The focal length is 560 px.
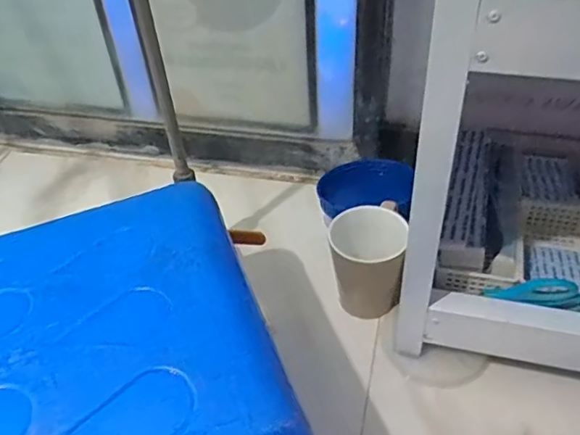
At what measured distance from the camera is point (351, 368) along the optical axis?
0.56 metres

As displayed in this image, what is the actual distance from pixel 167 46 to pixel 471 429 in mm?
552

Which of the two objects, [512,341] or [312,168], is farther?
[312,168]

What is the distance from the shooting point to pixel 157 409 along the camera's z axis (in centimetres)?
34.2

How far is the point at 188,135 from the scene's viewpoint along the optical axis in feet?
2.58

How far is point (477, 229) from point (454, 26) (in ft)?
0.86

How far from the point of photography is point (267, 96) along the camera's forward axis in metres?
0.72

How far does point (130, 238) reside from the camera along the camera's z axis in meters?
0.44

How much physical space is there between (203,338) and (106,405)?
2.80 inches

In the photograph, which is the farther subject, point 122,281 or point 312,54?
point 312,54

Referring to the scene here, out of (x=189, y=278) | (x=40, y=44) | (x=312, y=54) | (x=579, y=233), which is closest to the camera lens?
(x=189, y=278)

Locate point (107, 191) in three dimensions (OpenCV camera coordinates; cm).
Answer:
(-25.6, -3.7, 78.6)

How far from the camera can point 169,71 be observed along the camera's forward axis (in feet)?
2.35

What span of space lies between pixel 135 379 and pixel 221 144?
1.569 ft

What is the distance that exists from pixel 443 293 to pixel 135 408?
0.29 meters

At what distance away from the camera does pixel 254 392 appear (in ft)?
1.14

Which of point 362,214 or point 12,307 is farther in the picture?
point 362,214

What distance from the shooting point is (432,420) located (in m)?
0.52

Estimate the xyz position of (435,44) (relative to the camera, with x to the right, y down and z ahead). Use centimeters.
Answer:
(9.0, -10.7, 34.7)

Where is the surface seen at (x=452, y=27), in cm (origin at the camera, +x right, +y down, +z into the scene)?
(9.8, -11.4, 33.6)

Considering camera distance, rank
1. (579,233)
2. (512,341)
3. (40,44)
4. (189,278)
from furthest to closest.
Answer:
(40,44) > (579,233) > (512,341) > (189,278)

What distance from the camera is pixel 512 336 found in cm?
50.0

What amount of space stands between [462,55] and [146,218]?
267mm
